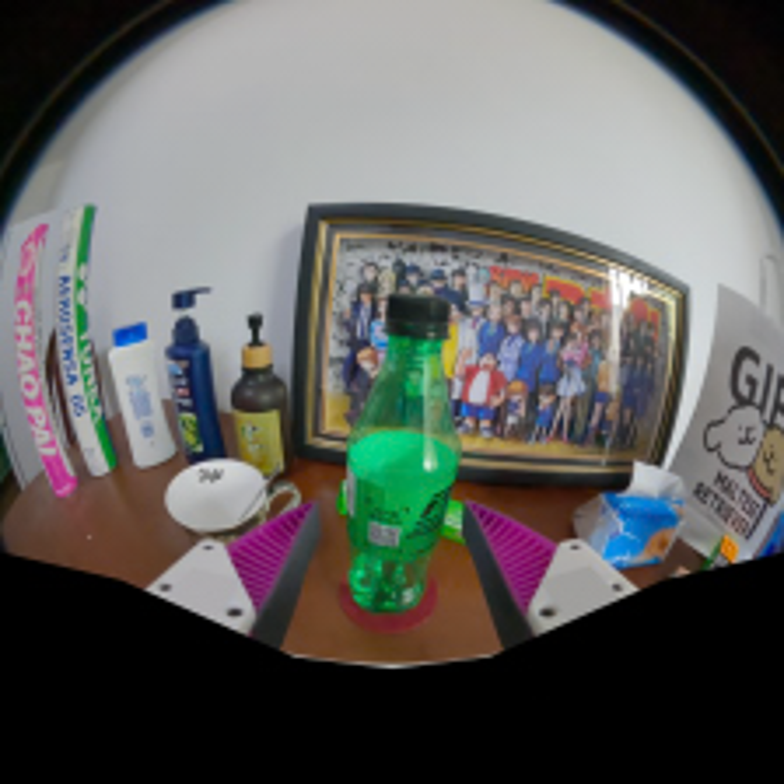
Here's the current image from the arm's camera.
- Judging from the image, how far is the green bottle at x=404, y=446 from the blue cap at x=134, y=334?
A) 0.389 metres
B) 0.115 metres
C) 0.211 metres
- A
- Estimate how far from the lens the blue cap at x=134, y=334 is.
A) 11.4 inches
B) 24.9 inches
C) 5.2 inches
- A
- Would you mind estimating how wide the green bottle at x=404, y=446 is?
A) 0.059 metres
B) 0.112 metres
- A
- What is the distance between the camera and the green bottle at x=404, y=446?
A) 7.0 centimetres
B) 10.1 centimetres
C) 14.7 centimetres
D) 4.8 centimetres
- C
